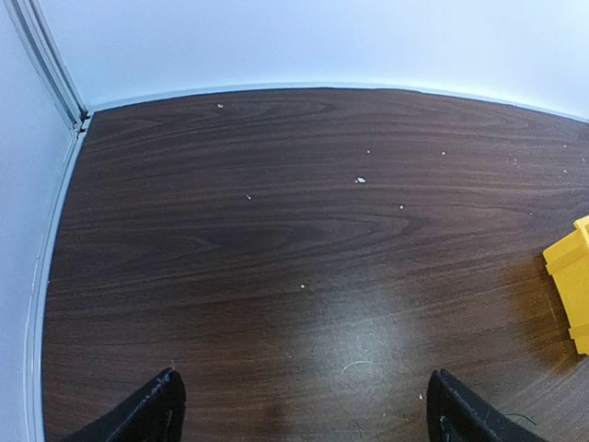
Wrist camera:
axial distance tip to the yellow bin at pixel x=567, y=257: 17.9 cm
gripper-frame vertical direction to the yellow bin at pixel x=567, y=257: down
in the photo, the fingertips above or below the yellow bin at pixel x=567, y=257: below
